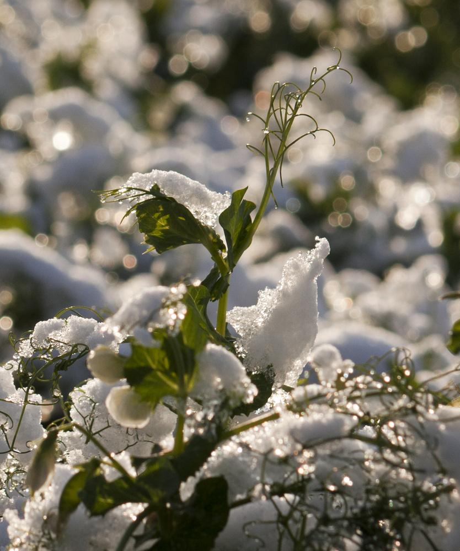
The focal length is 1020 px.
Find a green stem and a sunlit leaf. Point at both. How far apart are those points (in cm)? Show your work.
Green stem: pixel (100, 447), depth ~ 45.3 cm
Sunlit leaf: pixel (173, 224), depth ~ 52.8 cm
Offset across the image ~ 10.7 cm
Depth offset = 52.8 - 45.3 = 7.5 cm
Total distance = sqrt(offset across the image**2 + depth offset**2) = sqrt(10.7**2 + 7.5**2) = 13.1 cm
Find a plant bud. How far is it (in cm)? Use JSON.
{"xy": [42, 463], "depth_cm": 45.8}
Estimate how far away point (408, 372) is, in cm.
51.5
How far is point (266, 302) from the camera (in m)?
0.573
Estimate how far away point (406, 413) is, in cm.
47.7
